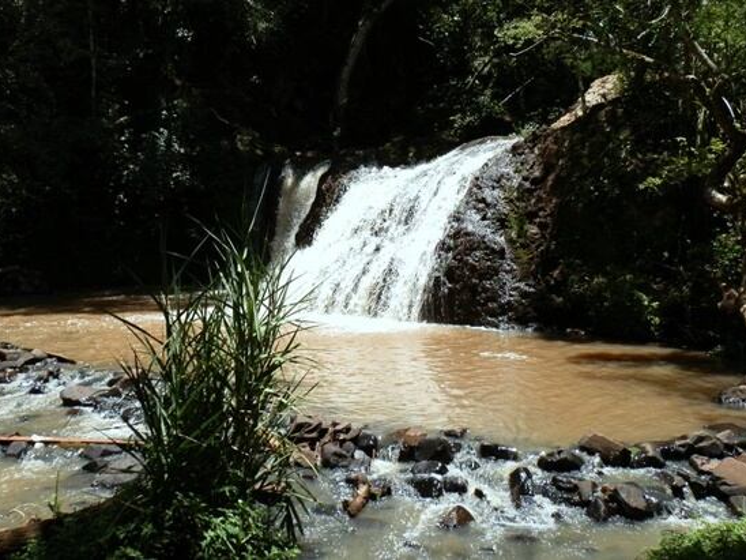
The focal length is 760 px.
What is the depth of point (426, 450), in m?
5.383
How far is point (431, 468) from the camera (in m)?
5.156
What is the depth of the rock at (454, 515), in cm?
444.5
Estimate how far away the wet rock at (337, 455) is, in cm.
534.8
